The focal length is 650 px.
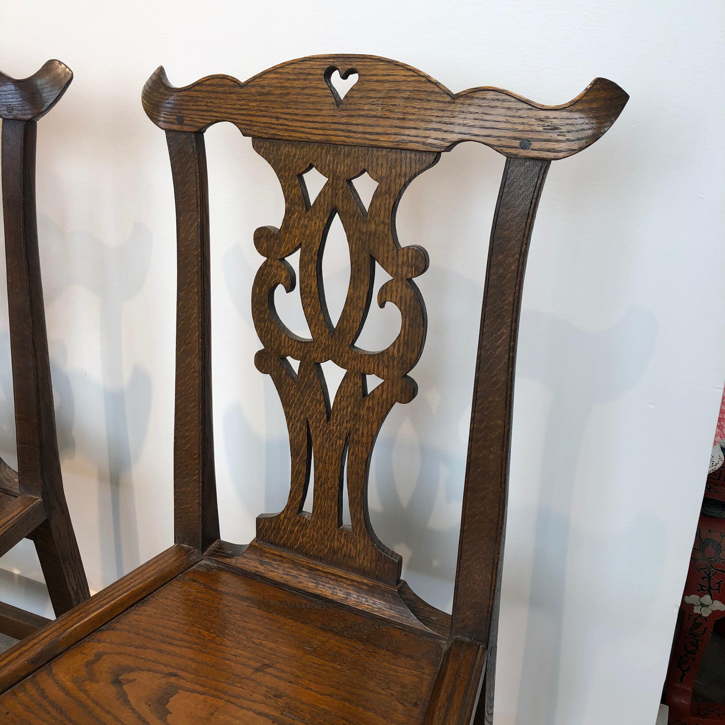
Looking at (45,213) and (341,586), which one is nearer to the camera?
(341,586)

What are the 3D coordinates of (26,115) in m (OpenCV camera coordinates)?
(-0.42, -0.30, 0.80)

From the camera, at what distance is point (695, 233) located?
716 mm

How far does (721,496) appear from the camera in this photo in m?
1.08

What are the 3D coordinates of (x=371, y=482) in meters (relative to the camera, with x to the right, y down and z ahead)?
(0.01, 0.18, 0.99)

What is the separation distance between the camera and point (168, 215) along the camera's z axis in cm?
101

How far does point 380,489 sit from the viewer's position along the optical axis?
0.98 metres

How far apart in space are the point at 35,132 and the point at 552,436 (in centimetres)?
77

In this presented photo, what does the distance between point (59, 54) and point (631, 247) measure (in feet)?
2.93

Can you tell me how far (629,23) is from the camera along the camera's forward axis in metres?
0.68

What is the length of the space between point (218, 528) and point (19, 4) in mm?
861

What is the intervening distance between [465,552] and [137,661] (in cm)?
34

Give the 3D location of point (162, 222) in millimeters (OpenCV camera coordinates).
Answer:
(-313, -218, 1018)

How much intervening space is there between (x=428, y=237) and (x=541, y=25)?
10.5 inches

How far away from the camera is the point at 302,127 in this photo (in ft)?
2.14

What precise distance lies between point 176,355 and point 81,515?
2.34 ft

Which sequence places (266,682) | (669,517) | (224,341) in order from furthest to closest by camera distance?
(224,341)
(669,517)
(266,682)

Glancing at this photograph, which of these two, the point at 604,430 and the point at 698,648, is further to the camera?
the point at 698,648

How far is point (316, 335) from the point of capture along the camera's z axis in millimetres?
696

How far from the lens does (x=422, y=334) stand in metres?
0.64

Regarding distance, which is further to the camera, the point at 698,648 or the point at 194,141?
the point at 698,648

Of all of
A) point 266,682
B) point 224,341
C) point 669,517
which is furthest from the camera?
point 224,341

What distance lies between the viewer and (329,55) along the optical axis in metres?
0.62
